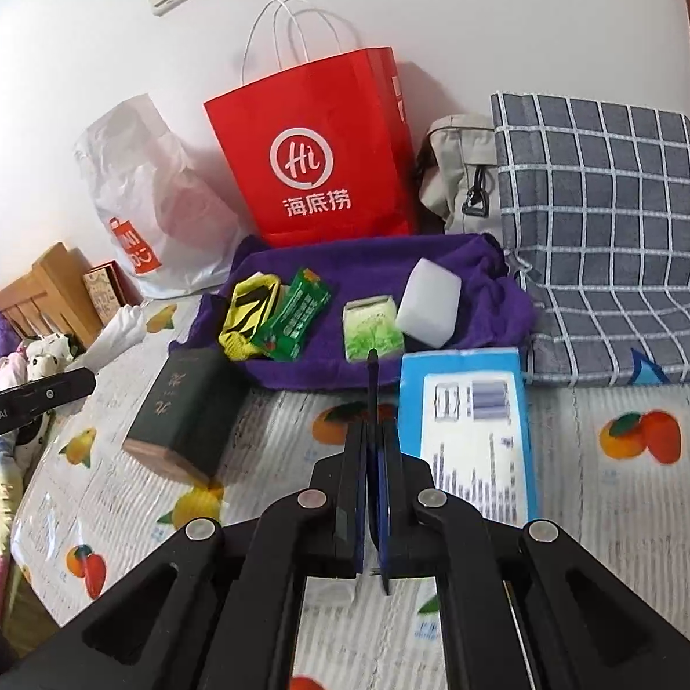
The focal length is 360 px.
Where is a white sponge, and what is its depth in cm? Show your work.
Location: (427, 315)
Opposite edges: (403, 295), (457, 312)
Span in pixels = sqrt((457 - 403)^2 + (312 - 295)^2) = 57 px
True span: about 5.3 cm
Depth = focal length * true span / span in pixels = 360 * 5.3 / 57 = 33.5 cm
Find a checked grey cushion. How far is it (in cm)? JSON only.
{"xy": [600, 184], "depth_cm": 28.9}
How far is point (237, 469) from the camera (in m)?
0.293
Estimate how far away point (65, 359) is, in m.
0.904
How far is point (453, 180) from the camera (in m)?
0.399
